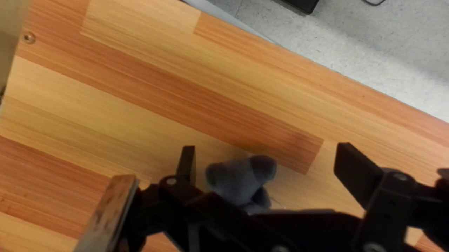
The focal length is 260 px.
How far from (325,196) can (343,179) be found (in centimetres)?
6.5

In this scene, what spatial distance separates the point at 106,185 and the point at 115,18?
4.99 inches

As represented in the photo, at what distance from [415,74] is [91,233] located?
101.2 centimetres

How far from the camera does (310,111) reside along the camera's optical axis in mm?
196

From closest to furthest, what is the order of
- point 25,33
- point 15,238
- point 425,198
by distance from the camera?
point 425,198
point 25,33
point 15,238

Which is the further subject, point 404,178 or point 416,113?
point 416,113

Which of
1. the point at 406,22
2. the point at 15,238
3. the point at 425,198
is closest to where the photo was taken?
the point at 425,198

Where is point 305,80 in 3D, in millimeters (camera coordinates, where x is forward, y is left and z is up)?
(192, -61, 34)

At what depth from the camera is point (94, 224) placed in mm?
87

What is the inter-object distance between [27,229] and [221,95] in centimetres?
19.4

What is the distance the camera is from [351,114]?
19.7 centimetres

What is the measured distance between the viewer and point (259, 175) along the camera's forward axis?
177 millimetres

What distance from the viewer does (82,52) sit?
18.5cm

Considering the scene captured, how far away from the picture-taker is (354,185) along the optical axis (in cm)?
13.9

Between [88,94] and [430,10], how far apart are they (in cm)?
100.2

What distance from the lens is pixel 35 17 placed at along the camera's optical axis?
17.9 cm

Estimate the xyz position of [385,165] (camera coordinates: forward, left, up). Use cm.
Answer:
(20.5, -12.8, -3.1)

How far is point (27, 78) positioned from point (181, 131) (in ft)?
0.388

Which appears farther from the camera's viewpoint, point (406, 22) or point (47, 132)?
point (406, 22)

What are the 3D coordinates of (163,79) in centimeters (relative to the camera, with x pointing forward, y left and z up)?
(19.0, 4.5, 3.5)

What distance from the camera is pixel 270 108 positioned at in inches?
7.69

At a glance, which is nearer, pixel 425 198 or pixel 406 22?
pixel 425 198

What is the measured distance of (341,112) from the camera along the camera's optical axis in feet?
0.645
